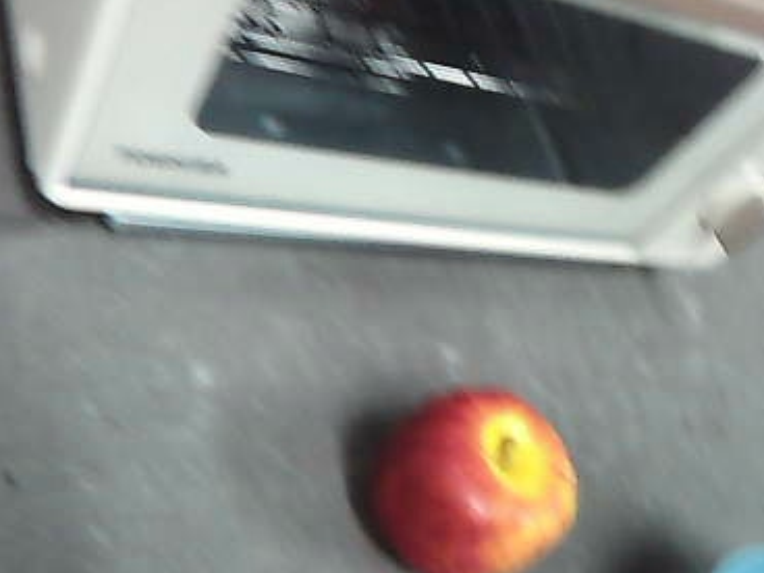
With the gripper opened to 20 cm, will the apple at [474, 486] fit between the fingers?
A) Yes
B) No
A
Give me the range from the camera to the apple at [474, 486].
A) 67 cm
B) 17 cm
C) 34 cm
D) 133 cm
C
